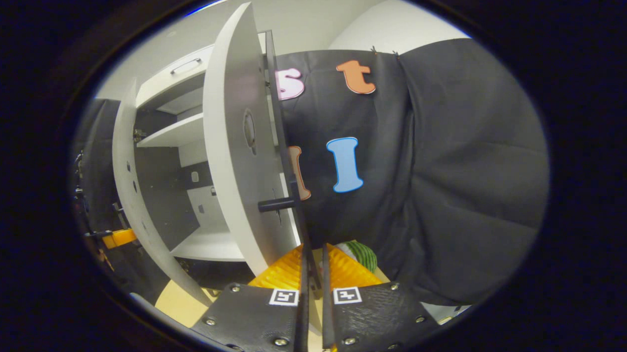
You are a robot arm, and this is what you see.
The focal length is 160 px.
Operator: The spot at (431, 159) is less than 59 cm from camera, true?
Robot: Yes
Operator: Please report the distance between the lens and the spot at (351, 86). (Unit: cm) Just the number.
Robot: 50.2
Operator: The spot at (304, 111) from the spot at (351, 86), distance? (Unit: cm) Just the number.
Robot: 21.7
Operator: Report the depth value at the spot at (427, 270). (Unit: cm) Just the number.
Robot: 49.8
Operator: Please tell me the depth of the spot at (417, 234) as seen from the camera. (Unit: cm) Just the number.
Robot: 56.5
